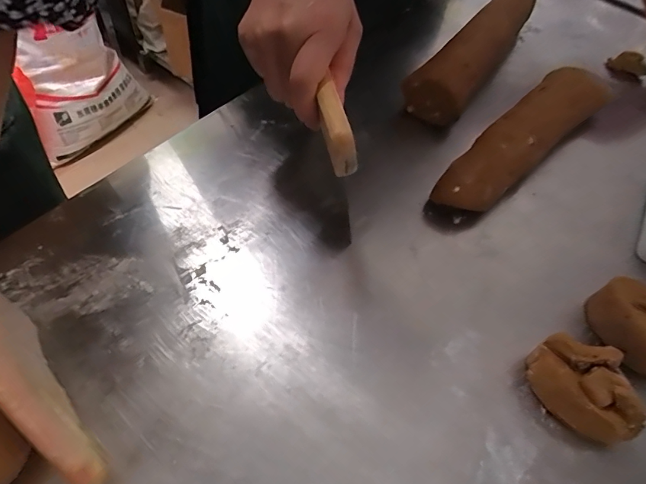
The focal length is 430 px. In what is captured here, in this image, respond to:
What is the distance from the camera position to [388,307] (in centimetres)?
31.9

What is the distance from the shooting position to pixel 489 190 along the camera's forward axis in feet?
1.183

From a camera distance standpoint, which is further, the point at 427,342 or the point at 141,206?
the point at 141,206

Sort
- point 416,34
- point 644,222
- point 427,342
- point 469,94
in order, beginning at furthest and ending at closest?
1. point 416,34
2. point 469,94
3. point 644,222
4. point 427,342

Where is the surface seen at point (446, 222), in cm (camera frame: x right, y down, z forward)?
(10.8, -1.7, 38.3)

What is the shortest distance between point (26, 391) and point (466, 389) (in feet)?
0.855

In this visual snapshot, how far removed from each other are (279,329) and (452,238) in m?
0.179

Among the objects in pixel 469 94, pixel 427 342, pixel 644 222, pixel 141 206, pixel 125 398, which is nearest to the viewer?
pixel 125 398

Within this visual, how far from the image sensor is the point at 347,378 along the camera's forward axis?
0.284 meters

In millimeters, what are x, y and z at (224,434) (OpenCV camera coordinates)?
(-61, 119, 260)

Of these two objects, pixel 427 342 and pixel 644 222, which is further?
pixel 644 222

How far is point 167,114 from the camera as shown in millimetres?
1540

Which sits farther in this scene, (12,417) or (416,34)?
(416,34)

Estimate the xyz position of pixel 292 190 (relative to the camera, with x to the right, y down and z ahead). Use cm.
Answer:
(-2.7, -4.6, 38.2)

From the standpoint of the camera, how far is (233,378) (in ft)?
0.910

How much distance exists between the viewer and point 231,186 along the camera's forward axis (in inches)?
14.73

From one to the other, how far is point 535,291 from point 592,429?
0.104m

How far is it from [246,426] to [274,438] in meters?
0.019

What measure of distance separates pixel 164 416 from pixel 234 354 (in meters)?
0.057

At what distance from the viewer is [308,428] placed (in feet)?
0.864

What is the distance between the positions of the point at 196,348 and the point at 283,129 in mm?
232

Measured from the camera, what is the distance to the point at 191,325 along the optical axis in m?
0.297

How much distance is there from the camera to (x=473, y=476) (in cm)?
26.0
